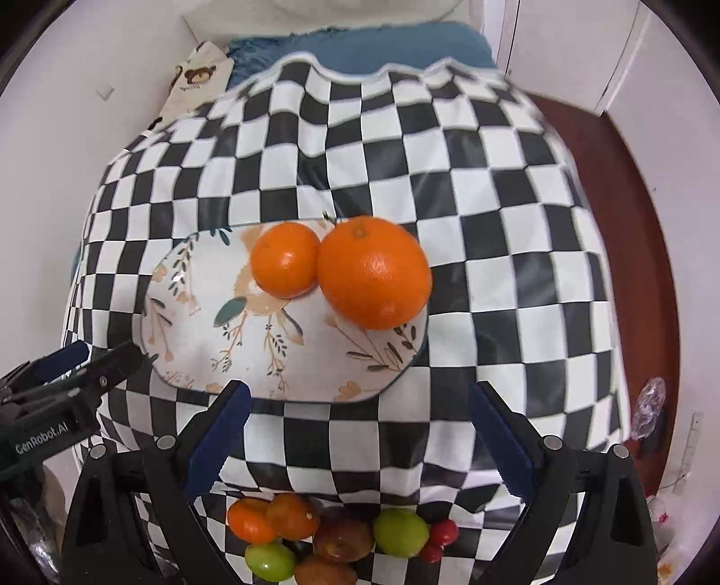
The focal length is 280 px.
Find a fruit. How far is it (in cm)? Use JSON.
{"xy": [373, 271], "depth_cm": 17.8}
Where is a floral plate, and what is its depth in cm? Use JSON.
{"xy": [213, 330], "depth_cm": 23.9}
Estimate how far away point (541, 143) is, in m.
0.20
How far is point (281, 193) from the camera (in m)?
0.24
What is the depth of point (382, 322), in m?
0.19
